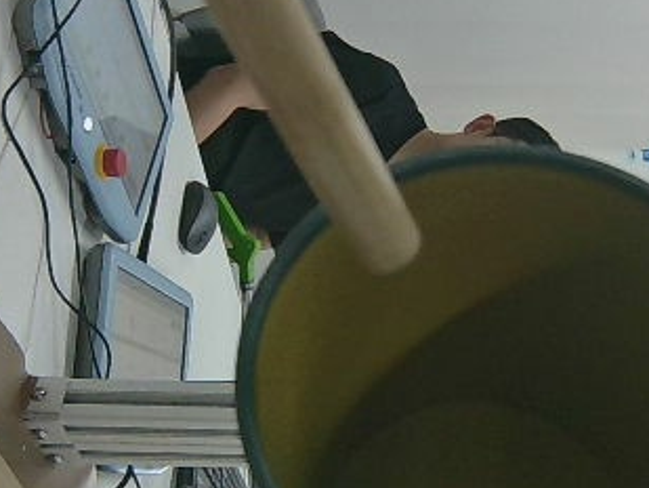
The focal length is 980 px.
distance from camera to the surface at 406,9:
270.4cm.
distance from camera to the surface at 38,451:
63.5cm.
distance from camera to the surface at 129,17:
105.2cm.
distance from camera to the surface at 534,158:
14.5cm.
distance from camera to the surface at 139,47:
108.8cm.
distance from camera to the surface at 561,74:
282.4cm.
